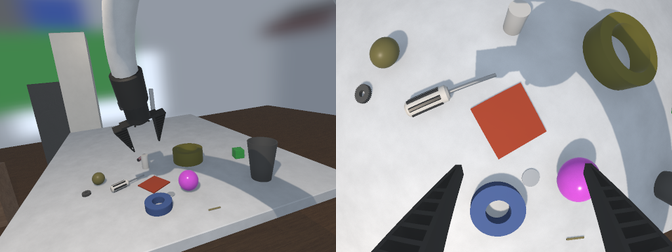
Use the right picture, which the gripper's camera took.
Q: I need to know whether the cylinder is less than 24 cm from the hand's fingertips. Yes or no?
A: yes
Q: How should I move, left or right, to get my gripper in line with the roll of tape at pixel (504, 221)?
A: left
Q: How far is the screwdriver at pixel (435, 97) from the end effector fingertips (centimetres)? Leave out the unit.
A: 15.0
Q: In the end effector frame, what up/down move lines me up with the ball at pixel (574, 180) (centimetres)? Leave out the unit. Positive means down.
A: 7.8
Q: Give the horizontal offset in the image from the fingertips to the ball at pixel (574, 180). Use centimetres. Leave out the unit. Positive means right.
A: 5.8
